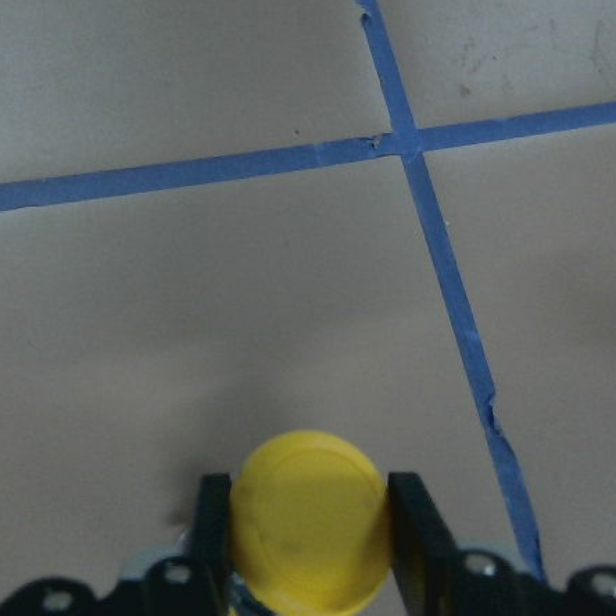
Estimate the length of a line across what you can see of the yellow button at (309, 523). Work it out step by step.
Physical size ≈ 3.5 cm
Edges: (232, 523), (389, 523)
Size in pixels = 389 - 232 = 157 px
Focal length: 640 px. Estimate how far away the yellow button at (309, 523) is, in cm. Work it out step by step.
Depth = focal length * physical size / size in pixels = 640 * 3.5 / 157 = 14.3 cm
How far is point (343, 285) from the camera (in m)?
0.25
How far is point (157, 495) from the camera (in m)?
0.22
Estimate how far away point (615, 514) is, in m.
0.24
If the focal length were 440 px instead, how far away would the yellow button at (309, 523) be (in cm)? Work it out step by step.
Depth = focal length * physical size / size in pixels = 440 * 3.5 / 157 = 9.8 cm
